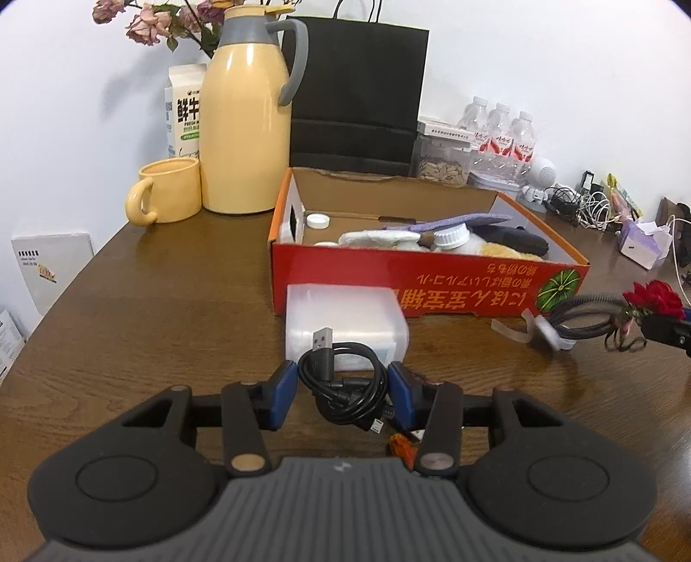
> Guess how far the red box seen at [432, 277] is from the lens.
Somewhere near 10.1 in.
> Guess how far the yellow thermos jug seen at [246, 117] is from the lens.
Somewhere near 14.5 in.
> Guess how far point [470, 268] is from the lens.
Somewhere near 10.0 in.
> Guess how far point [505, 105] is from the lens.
Somewhere near 22.5 in.
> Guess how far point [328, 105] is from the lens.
Somewhere near 19.5 in.
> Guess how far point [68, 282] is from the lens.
Somewhere near 29.5 in.
